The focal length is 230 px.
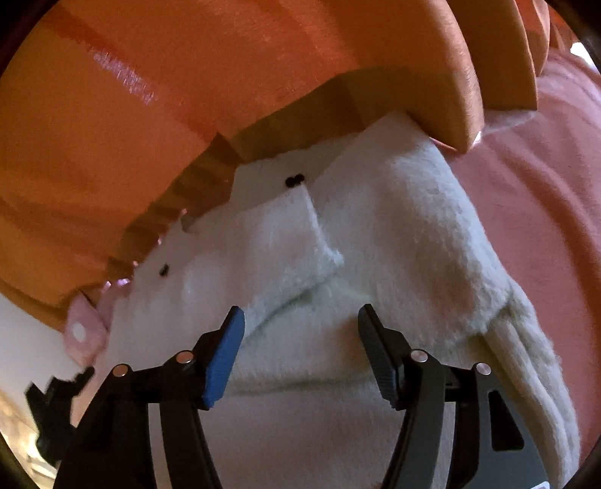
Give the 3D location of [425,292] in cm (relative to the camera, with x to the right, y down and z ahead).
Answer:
(6.5, 2.4, 10.6)

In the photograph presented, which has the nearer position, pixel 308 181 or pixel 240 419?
pixel 240 419

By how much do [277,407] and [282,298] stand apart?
7.3cm

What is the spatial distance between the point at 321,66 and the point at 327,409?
27.4cm

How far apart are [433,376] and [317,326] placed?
81 mm

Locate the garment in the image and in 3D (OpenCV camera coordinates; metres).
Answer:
(299, 282), at (0.000, 0.024, 0.145)

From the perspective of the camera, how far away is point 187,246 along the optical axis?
291 mm

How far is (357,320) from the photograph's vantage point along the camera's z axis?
123 millimetres

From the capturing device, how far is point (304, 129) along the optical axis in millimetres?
233

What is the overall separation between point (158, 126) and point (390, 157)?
0.252m

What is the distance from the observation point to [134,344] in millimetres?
250

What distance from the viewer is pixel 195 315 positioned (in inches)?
8.17

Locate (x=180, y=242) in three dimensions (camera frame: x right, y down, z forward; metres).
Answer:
(-0.173, -0.005, 0.306)

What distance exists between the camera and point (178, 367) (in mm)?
66

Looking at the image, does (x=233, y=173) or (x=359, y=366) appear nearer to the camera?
(x=359, y=366)

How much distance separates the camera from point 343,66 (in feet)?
0.577

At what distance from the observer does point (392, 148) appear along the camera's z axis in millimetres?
164

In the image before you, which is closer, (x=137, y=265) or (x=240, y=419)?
(x=240, y=419)
